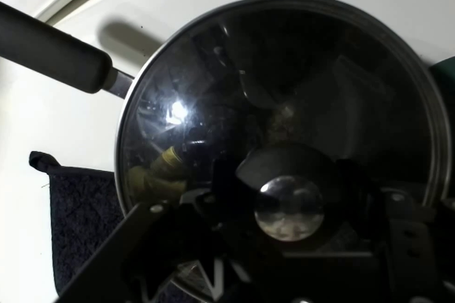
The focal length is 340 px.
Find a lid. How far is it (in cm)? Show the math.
Position in the image: (286, 70)
Endpoints: (125, 104), (439, 97)
Apparent size = √((439 − 125)² + (104 − 97)²) = 314 px
Real size ≈ 16.8 cm
Distance from the camera = focal length × real size ÷ apparent size = 340 × 16.8 ÷ 314 = 18.2 cm
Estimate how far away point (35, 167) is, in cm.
33.4
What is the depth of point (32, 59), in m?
0.190
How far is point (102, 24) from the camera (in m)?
0.311
